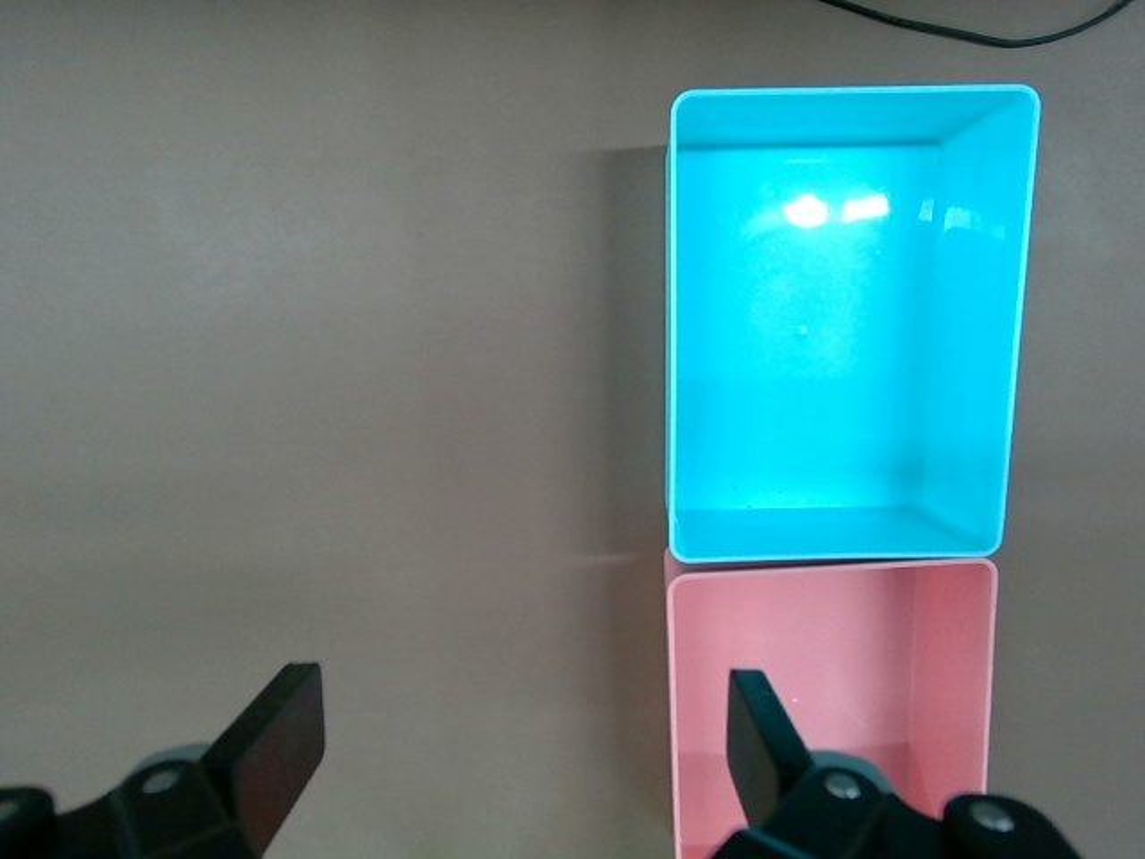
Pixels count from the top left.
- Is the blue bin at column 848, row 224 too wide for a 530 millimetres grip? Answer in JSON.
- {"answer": false}
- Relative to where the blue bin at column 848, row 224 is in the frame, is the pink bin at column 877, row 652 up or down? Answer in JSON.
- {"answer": "down"}
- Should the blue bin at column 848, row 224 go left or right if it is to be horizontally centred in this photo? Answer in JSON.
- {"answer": "left"}
